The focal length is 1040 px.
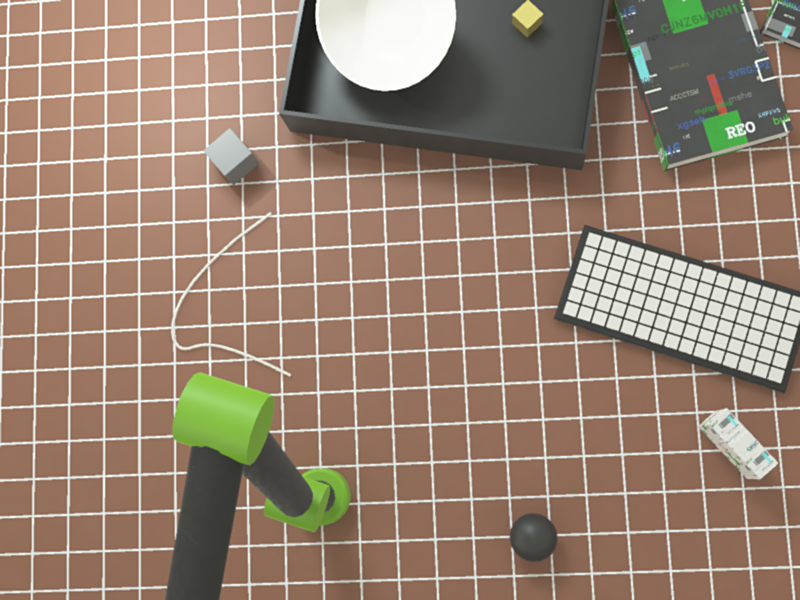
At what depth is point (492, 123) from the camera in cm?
140.0

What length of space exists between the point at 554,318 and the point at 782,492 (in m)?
0.354

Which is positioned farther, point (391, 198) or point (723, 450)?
point (391, 198)

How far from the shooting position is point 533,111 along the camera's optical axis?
139.7 centimetres

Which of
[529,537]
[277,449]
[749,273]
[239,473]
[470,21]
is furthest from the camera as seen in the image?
[470,21]

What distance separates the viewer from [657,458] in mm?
1314

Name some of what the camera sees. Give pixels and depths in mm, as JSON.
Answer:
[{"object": "keyboard", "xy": [682, 308], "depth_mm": 1324}, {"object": "ball", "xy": [533, 537], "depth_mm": 1256}]

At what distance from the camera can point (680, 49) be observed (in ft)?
4.472

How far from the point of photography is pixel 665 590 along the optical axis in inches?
50.74

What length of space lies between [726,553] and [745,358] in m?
0.243

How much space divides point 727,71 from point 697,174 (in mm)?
138

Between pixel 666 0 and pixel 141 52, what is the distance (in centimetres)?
72.5

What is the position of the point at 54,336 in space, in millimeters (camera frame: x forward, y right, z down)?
(1416, -471, 50)

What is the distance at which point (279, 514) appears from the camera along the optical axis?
1.154 m

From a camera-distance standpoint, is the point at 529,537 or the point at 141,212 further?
the point at 141,212

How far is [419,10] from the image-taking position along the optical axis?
4.527ft

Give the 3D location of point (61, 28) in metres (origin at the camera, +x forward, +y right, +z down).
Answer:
(1.487, -0.484, -0.388)

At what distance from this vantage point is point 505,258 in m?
1.373
